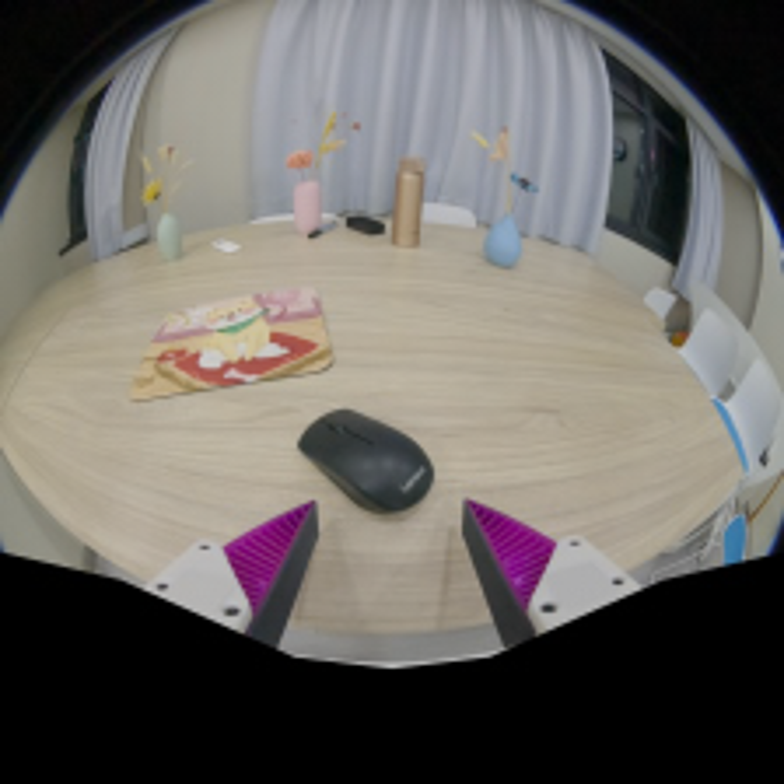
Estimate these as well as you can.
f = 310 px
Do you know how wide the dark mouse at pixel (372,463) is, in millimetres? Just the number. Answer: 58
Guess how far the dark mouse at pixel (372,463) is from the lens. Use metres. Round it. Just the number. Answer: 0.20
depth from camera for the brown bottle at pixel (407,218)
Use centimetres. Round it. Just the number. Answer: 60
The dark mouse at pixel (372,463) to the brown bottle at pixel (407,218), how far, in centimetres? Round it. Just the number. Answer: 59
